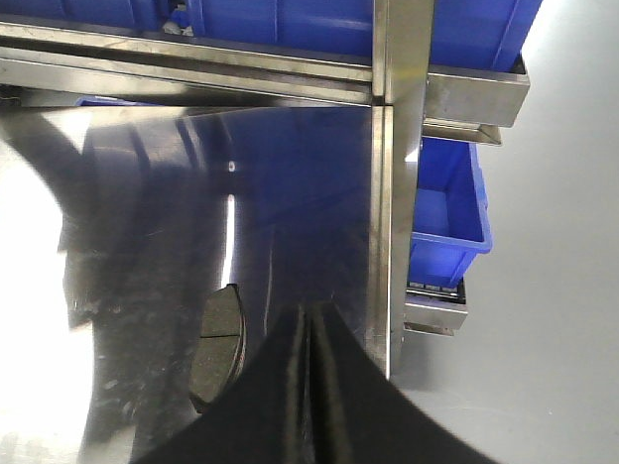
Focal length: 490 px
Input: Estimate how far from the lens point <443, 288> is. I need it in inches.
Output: approx. 45.8 inches
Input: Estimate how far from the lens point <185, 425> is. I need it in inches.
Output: approx. 14.3 inches
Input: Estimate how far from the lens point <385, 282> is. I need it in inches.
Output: approx. 17.0 inches
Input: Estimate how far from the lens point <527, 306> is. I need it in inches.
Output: approx. 52.2 inches
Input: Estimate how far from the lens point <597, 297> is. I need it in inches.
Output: approx. 52.3 inches
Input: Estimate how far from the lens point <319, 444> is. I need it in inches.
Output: approx. 3.9 inches
